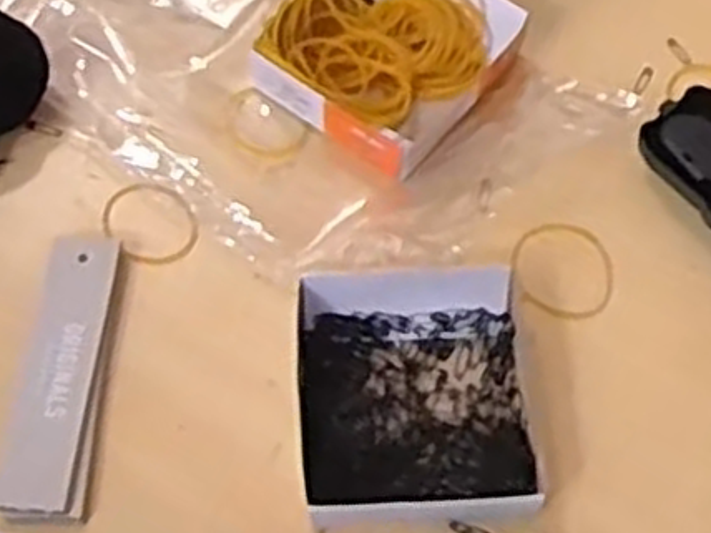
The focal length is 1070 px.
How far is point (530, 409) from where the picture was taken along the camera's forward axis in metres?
0.474

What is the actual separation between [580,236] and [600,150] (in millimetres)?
47

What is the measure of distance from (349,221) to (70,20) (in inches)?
7.46

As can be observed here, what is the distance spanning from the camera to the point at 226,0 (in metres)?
0.579

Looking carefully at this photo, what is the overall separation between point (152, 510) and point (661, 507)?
0.214m

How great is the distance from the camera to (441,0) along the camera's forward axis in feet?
1.820

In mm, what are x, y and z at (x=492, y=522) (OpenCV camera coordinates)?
(57, 105, 453)

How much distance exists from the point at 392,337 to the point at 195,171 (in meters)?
0.133

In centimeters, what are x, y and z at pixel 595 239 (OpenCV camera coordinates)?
(11.5, -1.3, 51.4)

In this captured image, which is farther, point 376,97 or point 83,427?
point 376,97

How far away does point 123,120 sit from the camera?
1.781 ft

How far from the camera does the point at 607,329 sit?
0.496 metres

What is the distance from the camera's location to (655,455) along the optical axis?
46.8 cm

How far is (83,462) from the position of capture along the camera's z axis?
1.519 feet

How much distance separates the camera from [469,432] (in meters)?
0.471

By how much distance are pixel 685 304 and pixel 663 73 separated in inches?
5.19

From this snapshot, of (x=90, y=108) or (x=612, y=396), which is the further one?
(x=90, y=108)

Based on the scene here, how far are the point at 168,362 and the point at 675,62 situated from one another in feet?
1.001

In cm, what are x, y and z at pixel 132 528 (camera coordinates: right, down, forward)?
(-9.3, 10.8, 45.5)

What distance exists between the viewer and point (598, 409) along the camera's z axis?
478mm

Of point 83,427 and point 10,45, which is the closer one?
point 83,427
